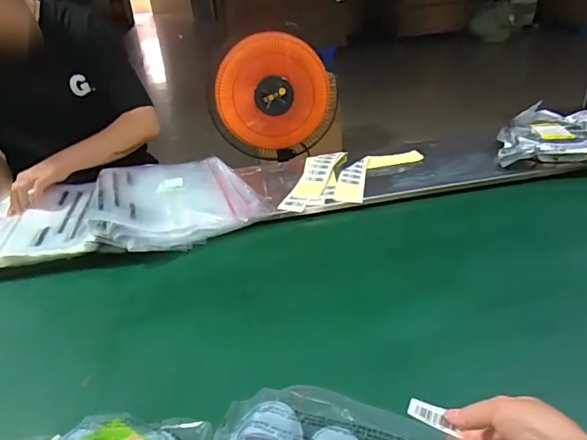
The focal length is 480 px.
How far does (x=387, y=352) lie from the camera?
0.616 meters

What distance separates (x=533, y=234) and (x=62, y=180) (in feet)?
3.079

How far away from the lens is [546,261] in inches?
33.29

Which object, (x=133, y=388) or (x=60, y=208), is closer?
(x=133, y=388)

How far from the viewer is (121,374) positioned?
0.607 meters

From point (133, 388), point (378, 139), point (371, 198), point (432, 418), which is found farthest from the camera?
point (378, 139)

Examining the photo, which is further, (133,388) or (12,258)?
(12,258)

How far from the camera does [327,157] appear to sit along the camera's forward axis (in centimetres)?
105.0

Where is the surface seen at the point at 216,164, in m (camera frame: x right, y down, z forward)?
(-0.175, -0.127, 1.082)

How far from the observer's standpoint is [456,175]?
0.968 m

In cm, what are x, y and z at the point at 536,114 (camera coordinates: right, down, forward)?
(56.0, -24.2, 110.2)

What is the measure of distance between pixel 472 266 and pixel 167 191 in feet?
1.901

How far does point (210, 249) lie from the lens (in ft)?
2.733

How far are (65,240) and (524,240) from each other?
32.80 inches

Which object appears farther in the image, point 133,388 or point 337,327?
point 337,327

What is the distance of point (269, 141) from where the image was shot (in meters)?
1.176

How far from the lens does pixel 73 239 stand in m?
0.834

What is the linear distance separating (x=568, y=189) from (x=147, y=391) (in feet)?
3.053

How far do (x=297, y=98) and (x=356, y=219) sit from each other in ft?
1.353

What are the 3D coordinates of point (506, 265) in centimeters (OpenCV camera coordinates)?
(36.5, 7.8, 82.0)

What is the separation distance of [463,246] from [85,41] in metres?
0.918

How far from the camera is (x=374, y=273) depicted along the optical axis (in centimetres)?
75.0

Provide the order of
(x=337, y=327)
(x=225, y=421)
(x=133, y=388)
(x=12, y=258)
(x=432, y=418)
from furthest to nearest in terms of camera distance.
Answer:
(x=12, y=258) → (x=337, y=327) → (x=133, y=388) → (x=225, y=421) → (x=432, y=418)
